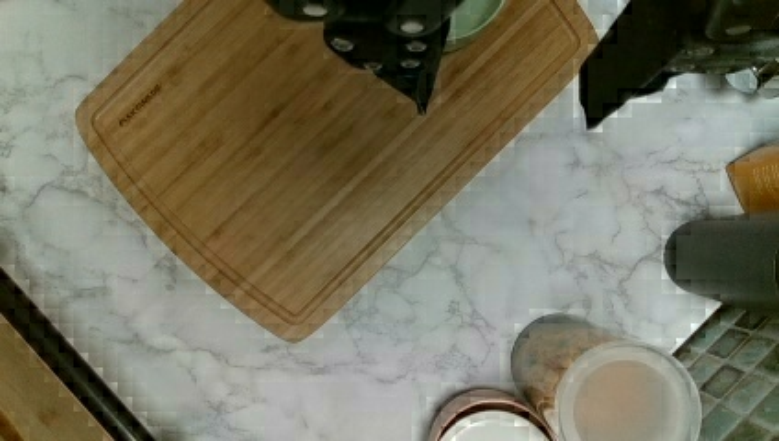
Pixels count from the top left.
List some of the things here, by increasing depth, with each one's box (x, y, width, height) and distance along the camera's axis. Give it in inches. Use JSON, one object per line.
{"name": "dark gray cylinder", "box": [665, 213, 114, 103], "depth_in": 17.4}
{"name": "wooden cutting board", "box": [0, 316, 112, 125], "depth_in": 17.9}
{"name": "wooden cutting board", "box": [77, 0, 518, 342], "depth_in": 20.4}

